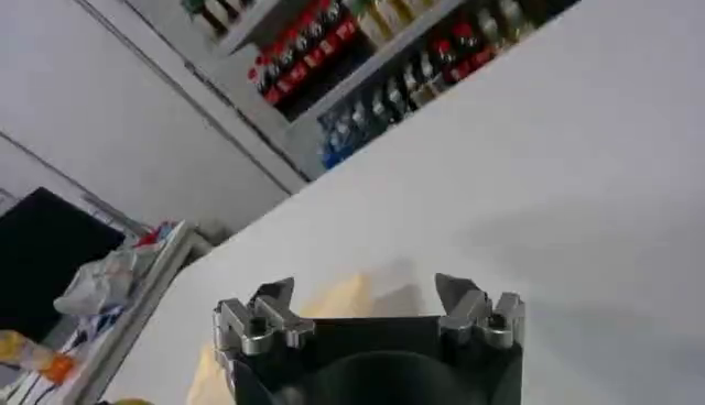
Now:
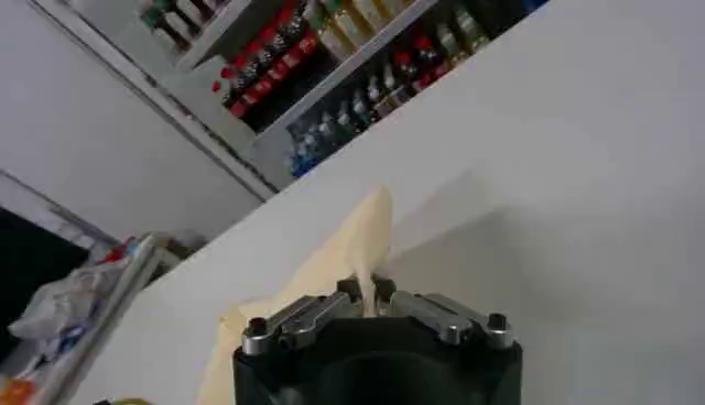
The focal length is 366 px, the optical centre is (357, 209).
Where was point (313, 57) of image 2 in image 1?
[351, 43]
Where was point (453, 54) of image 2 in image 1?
[495, 40]
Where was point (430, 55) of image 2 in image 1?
[470, 42]
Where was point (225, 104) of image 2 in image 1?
[260, 90]
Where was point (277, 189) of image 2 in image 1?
[308, 179]
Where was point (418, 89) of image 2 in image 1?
[456, 78]
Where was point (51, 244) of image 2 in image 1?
[89, 227]
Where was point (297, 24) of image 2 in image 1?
[336, 11]
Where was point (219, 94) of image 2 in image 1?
[255, 80]
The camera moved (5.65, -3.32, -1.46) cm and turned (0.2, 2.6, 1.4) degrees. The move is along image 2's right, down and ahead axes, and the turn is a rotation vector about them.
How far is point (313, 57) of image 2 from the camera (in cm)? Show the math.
Match in image 1: (351, 43)
Lens distortion: small
With the camera's turn undone = (351, 43) rotated by (-0.2, -2.6, -1.4) degrees = (330, 45)
Shift in x = 330 - 313 = 17 px
Pixels from centre = 330 - 357 = -27 px
Depth = (focal length * move right - pixels from centre * move ahead) / shift = (366 * 5.65 - (-27) * (-1.46)) / 17 = (2067.9 - 39.42) / 17 = 2028.48 / 17 = 119.3 cm
